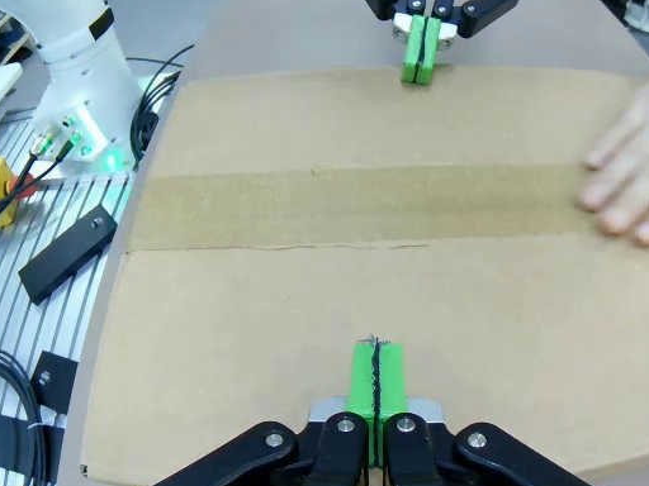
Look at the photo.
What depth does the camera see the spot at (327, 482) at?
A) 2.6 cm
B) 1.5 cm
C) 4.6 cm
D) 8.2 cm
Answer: D
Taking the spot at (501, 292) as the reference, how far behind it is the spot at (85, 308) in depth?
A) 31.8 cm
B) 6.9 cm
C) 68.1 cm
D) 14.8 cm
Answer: A
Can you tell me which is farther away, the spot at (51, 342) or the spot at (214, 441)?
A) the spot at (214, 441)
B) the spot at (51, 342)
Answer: B
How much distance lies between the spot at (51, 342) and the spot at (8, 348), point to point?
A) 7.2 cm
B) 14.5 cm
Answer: A
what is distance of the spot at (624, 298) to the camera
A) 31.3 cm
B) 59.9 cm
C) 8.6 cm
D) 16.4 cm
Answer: D
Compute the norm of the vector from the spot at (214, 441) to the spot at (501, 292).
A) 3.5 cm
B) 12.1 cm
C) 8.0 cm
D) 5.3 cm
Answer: B
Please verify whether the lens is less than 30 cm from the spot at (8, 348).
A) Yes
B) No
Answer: B
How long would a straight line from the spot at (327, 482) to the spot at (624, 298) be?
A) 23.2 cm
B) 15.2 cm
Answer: B
